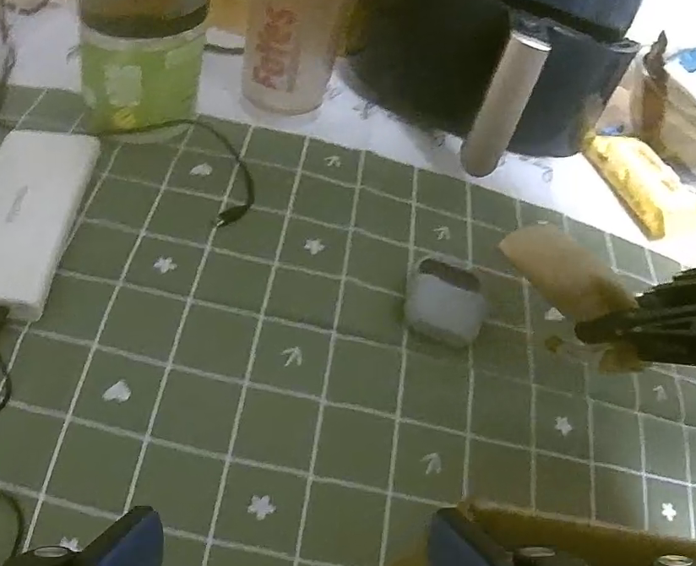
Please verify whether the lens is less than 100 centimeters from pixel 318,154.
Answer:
Yes
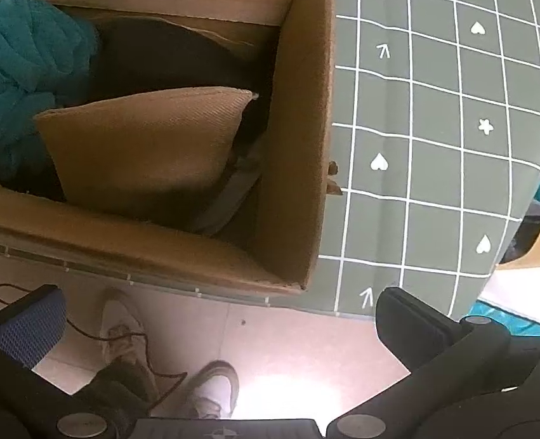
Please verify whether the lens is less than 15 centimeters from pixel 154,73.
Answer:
No
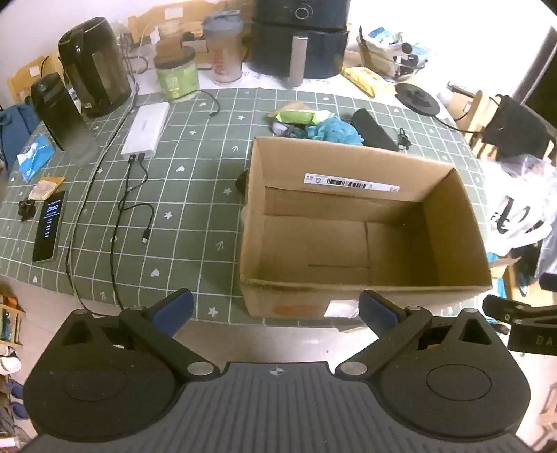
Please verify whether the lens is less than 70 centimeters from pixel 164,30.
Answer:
Yes
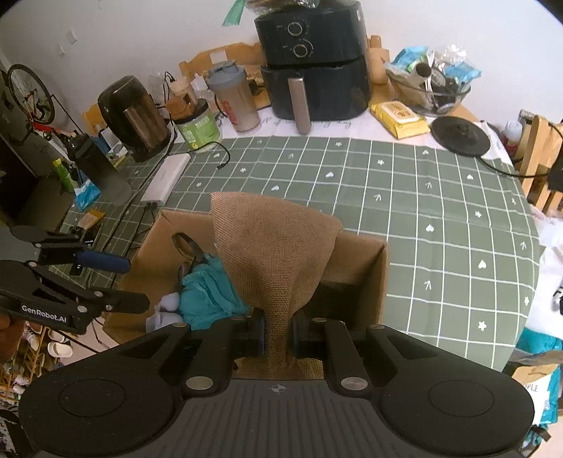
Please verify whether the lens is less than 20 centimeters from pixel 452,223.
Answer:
No
